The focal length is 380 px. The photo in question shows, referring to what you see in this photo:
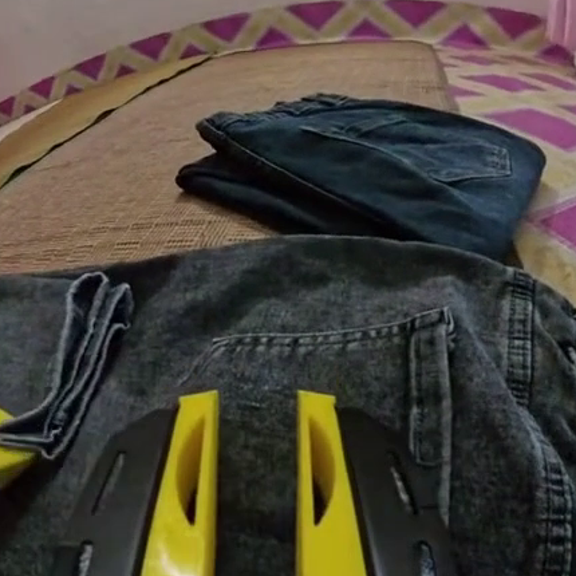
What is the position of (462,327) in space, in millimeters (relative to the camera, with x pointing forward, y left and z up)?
(170, -82, -15)

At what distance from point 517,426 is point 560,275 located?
182 millimetres

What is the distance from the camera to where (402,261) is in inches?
7.93

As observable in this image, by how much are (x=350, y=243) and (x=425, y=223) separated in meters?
0.064

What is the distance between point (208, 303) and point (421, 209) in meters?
0.152

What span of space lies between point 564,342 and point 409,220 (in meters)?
0.125

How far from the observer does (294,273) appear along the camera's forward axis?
0.719 feet

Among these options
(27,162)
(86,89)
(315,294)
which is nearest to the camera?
(315,294)

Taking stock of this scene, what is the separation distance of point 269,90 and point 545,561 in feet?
2.724

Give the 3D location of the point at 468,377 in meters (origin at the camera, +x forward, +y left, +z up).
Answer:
(0.147, -0.076, -0.033)

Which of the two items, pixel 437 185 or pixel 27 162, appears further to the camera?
pixel 27 162

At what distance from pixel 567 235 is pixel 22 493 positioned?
44.2 cm

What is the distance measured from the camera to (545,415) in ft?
0.429

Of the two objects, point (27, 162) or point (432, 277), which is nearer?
point (432, 277)

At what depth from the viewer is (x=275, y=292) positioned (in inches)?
8.55

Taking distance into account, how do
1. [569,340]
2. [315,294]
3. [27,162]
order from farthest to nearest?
[27,162] > [315,294] > [569,340]

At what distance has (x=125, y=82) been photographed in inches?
51.94

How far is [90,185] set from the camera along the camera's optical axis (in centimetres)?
49.8

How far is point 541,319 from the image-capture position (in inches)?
6.44

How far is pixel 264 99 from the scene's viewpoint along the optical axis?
686 millimetres

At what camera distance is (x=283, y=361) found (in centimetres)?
18.0

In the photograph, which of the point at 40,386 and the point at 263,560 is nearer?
the point at 263,560

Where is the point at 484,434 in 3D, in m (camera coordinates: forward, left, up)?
(0.125, -0.075, -0.050)
